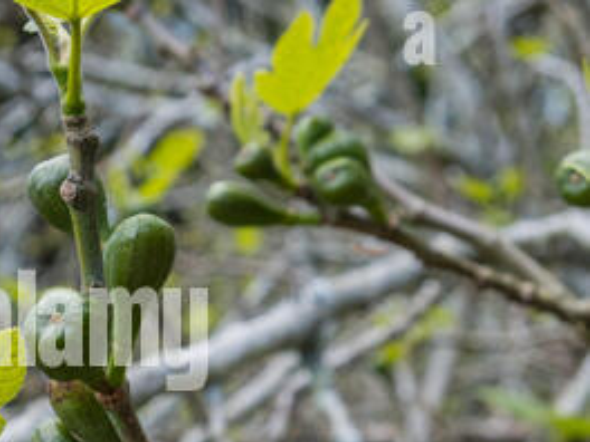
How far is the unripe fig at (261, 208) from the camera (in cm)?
65.0
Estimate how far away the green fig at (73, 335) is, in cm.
48.5
